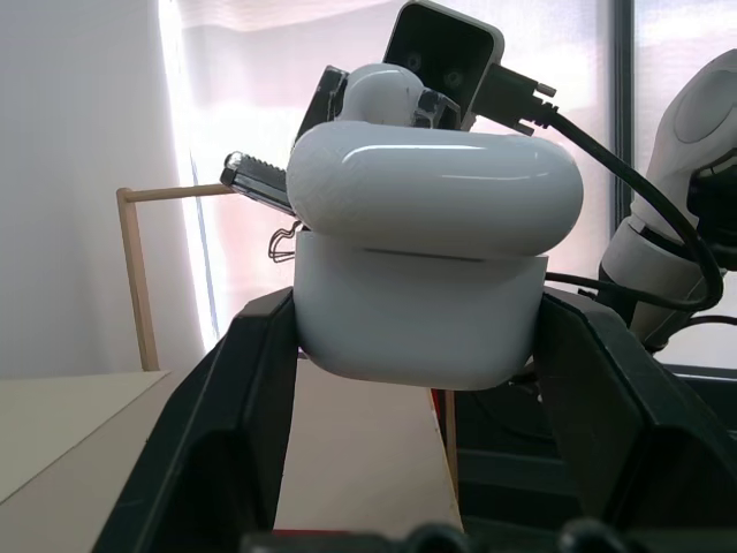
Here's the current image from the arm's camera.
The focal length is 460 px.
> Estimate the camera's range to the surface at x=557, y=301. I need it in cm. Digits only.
8.6
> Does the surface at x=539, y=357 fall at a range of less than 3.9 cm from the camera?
No.
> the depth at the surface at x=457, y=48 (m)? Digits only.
0.180
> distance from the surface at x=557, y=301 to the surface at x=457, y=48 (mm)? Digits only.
136
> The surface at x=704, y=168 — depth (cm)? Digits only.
23.7
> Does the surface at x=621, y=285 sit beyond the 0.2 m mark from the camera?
Yes.
